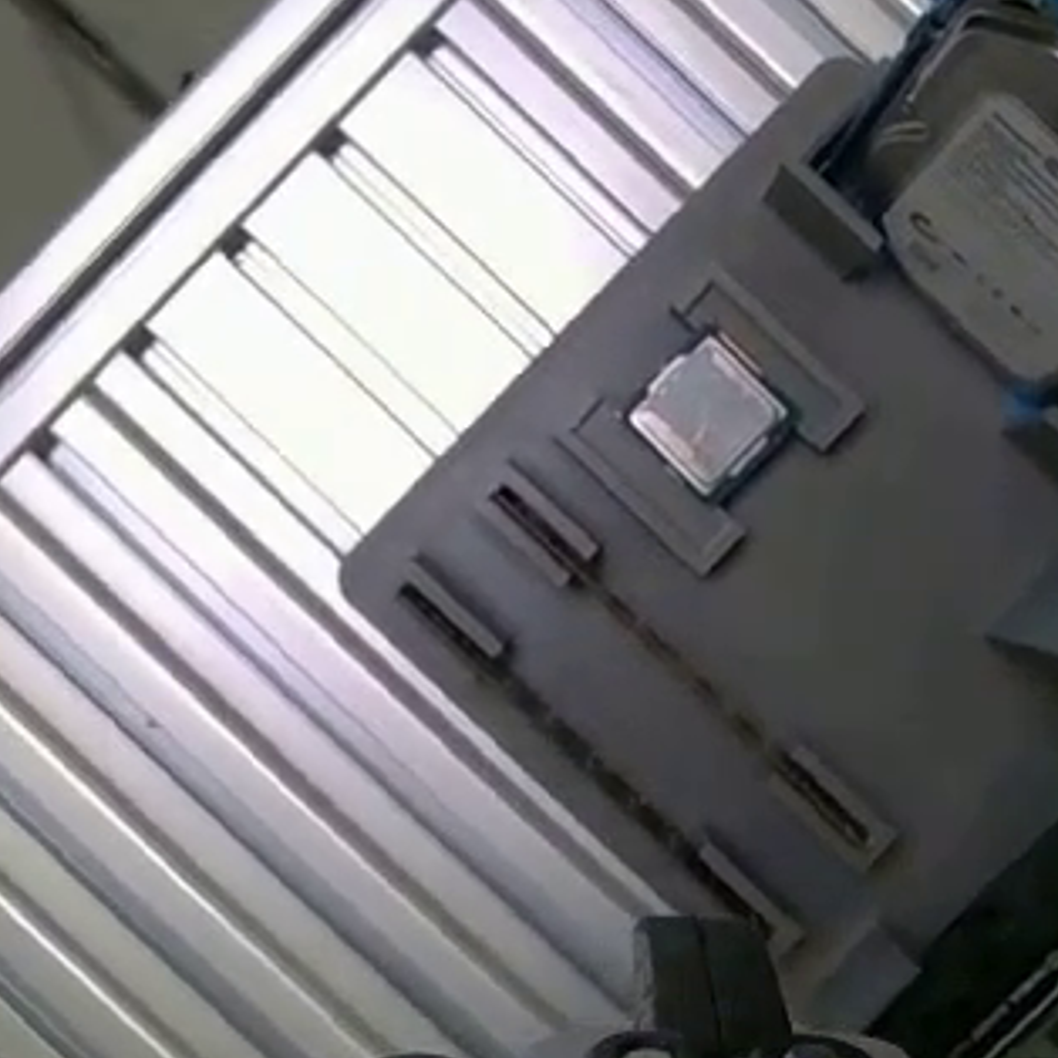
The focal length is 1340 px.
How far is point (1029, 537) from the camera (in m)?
0.372
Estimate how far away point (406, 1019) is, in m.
0.379
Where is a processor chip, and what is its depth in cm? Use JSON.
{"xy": [712, 419], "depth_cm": 35.9}
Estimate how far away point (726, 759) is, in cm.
37.1
